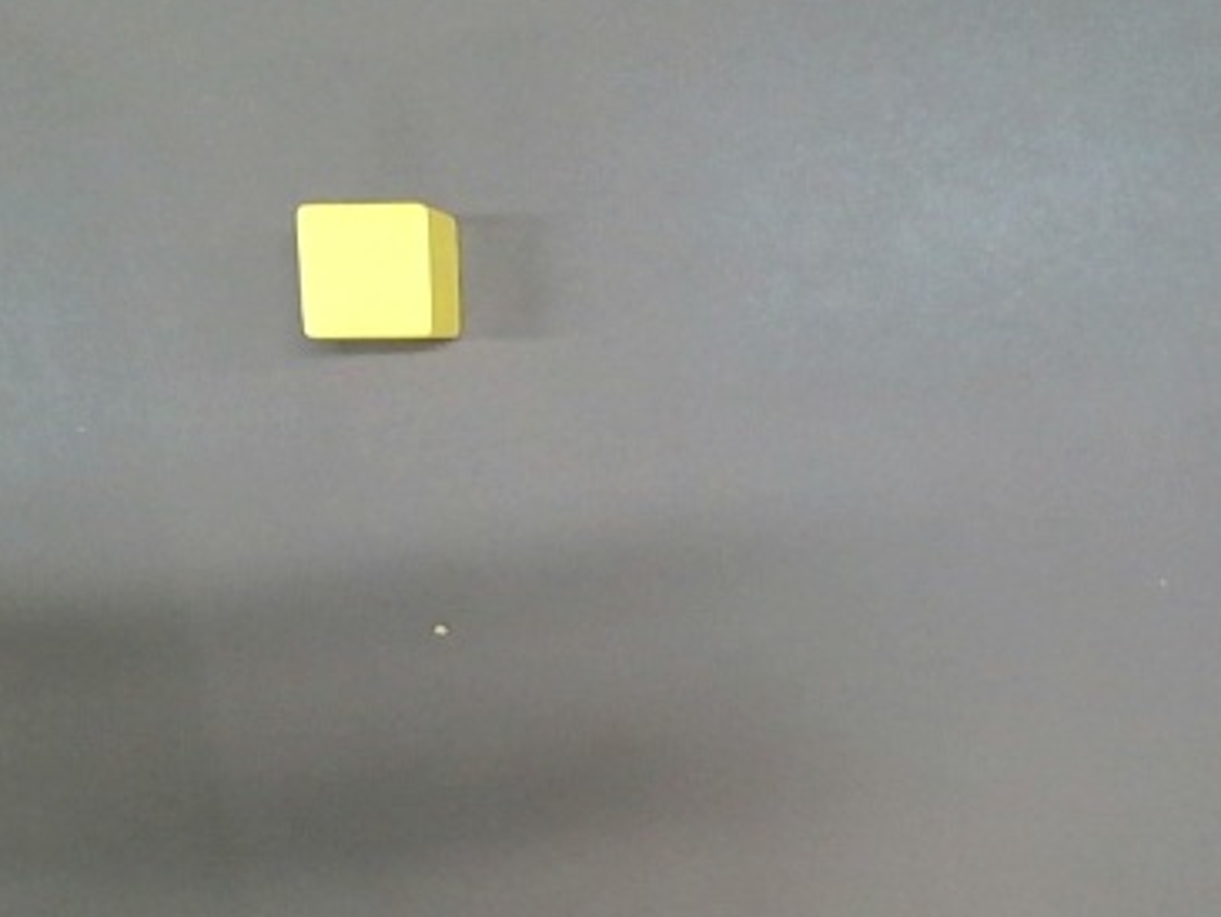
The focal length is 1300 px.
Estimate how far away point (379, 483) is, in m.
0.556
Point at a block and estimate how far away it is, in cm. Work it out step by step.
Location: (376, 272)
Opposite edges: (379, 202), (379, 343)
Apparent size = 343 - 202 = 141 px
Real size ≈ 5.2 cm
Distance from the camera = focal length × real size / apparent size = 1300 × 5.2 / 141 = 47.9 cm
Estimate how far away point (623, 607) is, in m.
0.565
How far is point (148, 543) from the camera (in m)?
0.561
